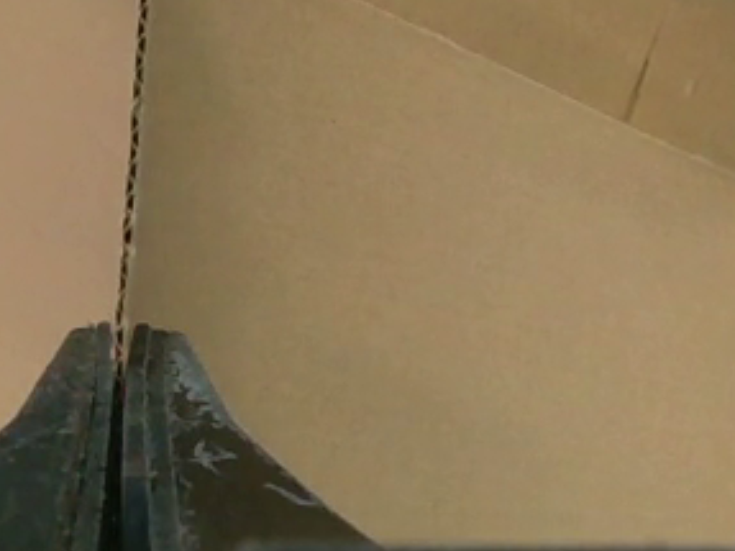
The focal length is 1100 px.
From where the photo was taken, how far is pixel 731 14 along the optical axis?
0.391m

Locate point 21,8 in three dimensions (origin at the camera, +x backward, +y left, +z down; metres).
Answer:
(-0.549, 0.180, -0.139)

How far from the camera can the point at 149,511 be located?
83mm

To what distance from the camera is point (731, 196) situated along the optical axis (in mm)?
359

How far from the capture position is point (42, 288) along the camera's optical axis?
534 mm

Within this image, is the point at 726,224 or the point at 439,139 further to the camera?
the point at 726,224

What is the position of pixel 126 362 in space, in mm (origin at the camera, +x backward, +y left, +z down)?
(-123, 27, 10)

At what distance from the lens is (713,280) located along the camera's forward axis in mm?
344

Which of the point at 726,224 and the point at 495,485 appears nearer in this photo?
the point at 495,485

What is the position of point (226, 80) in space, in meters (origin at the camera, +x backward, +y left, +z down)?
(-0.204, 0.027, -0.036)

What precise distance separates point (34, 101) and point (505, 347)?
1.177 ft

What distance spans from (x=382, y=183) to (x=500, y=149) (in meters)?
0.046

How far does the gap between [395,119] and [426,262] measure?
32mm

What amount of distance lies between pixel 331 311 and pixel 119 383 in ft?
0.347

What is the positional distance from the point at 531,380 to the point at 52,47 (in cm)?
36.0

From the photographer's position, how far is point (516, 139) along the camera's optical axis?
27.8 cm

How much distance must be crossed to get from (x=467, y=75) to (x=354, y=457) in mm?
97

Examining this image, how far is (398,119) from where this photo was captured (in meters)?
0.244

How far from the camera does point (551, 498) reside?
27.2 centimetres

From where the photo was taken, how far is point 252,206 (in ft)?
0.672
